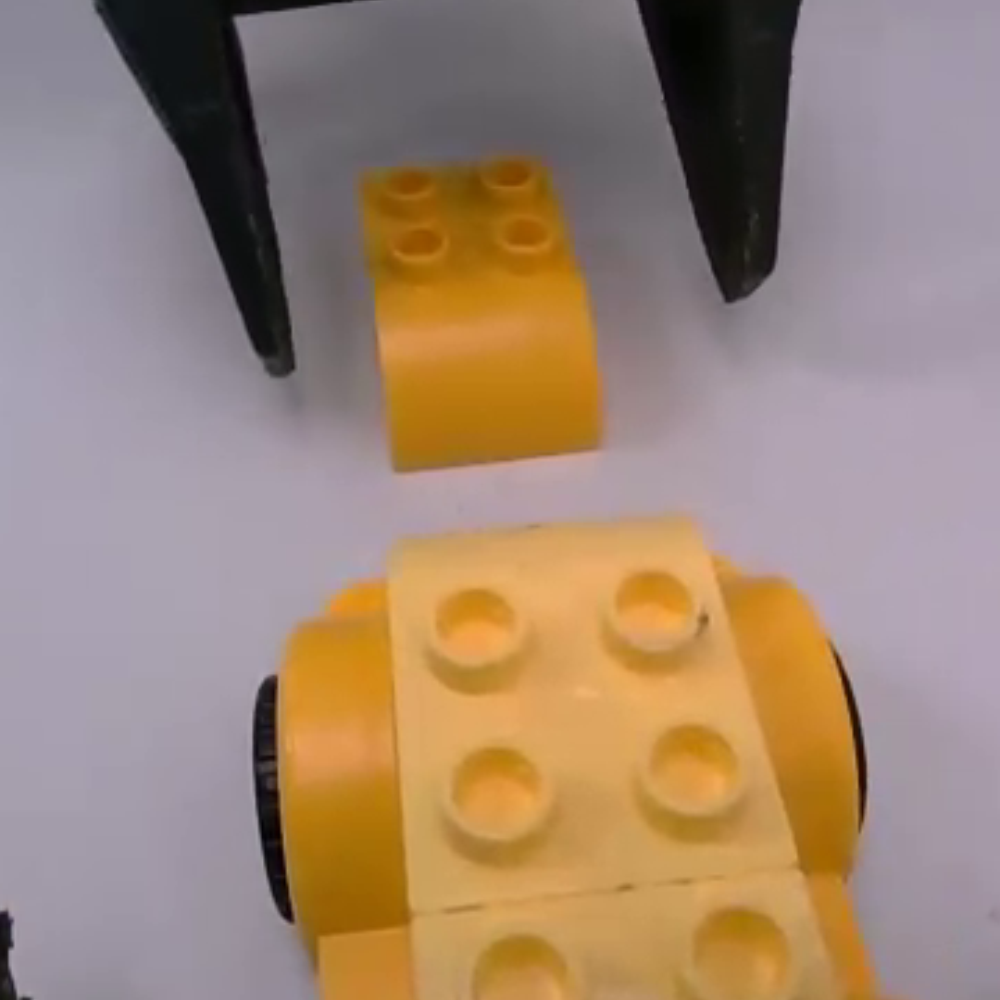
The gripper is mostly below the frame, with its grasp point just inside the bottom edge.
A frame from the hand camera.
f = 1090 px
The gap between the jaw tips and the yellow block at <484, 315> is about 0.10 m.
